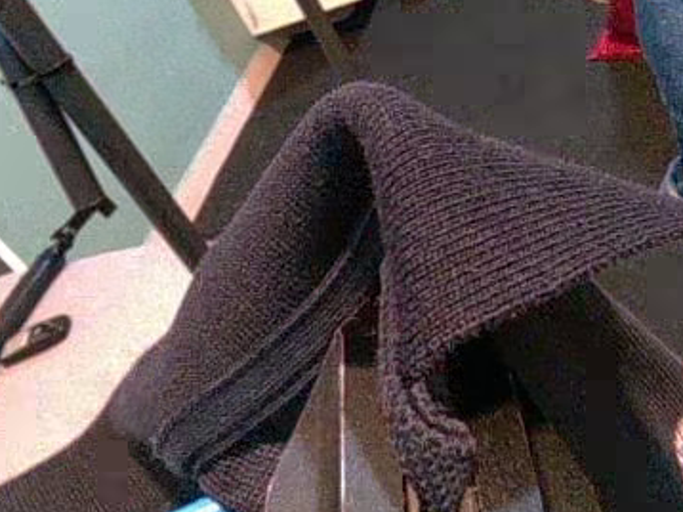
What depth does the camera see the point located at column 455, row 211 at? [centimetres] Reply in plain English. It's about 7.5 cm away.
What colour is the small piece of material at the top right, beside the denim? It is red.
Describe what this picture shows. A dark knitted item is draped over a gripper's jaws in a room with a pale green wall, with a bit of someone's blue jeans at the right edge.
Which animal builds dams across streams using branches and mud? The beaver builds dams across streams.
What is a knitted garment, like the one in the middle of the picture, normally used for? Keeping warm
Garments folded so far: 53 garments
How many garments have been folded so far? 53 garments
